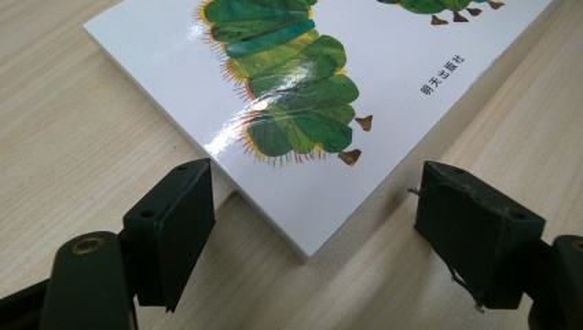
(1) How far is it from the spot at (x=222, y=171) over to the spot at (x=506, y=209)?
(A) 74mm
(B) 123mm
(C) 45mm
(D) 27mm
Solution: (A)
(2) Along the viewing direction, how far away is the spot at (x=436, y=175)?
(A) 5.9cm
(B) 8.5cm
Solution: (B)
